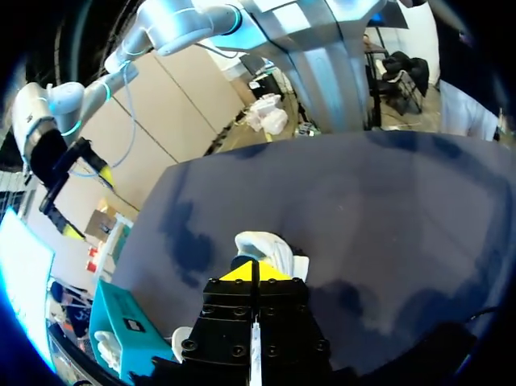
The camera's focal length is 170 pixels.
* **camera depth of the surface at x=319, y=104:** 61 centimeters
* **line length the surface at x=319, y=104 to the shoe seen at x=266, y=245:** 66 centimeters
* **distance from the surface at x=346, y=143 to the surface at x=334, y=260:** 28 centimeters
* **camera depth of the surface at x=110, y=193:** 146 centimeters
